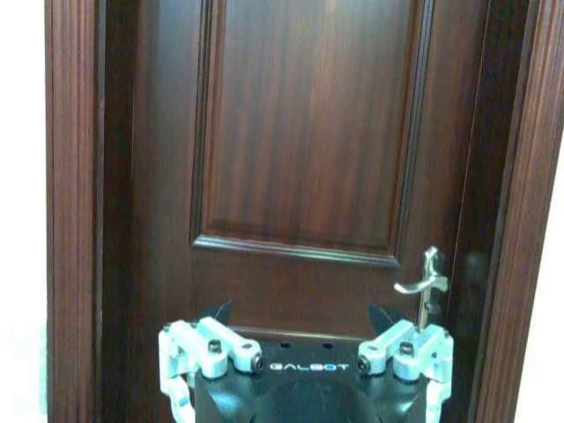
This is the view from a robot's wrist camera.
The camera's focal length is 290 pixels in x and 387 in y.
**Question:** How far off is point 492,368 from whoever took this picture? Answer in a sentence.
**Answer:** Along the camera's viewing axis, point 492,368 is 50.5 cm out.

**Question:** Please tell me the depth of point 544,109 as seen from the camera. Answer in a sentence.
**Answer:** Measured from the camera, point 544,109 is 44.9 cm away.

**Question:** In the actual world, point 544,109 is how far from point 32,41? Answer in a sentence.
**Answer:** As the crow flies, point 544,109 to point 32,41 is 79.1 cm.

**Question:** Work out which of point 66,30 and point 182,118 is closer to the camera. Answer in a sentence.
**Answer:** Of the two, point 66,30 and point 182,118, the one nearest the camera is point 66,30.

**Question:** At what distance from the camera does point 15,101 appear? Answer in a sentence.
**Answer:** Point 15,101 is at a depth of 44.5 cm.

**Question:** I'd like the distance from the camera to point 22,142. Answer in a sentence.
**Answer:** From where the picture was taken, point 22,142 is about 45.0 cm away.

**Question:** Point 32,41 — depth? Answer in a sentence.
**Answer:** The camera sees point 32,41 at a depth of 43.7 cm.

